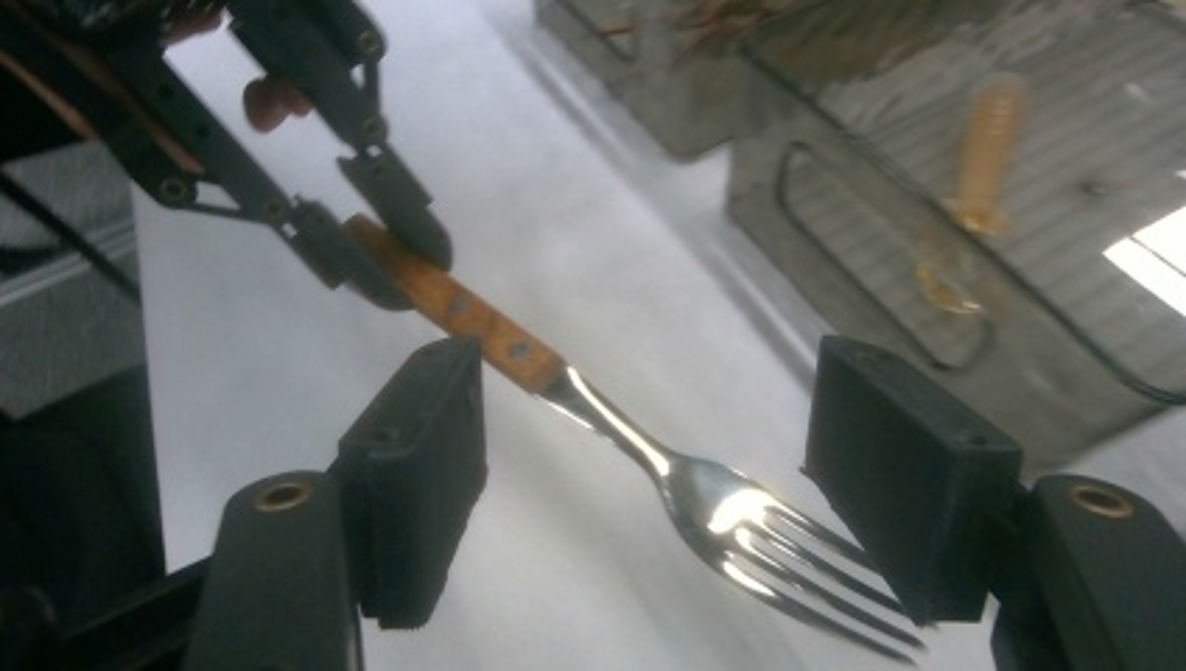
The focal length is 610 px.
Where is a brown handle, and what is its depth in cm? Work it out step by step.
Location: (524, 359)
Edge pixels: (435, 323), (463, 285)
Size in the image = sqrt((463 - 435)^2 + (323 - 285)^2) = 47 px
Real size ≈ 1.4 cm
Depth = focal length * real size / size in the image = 610 * 1.4 / 47 = 18.2 cm
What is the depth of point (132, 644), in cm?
5.9
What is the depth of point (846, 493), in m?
0.090
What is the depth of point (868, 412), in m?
0.084
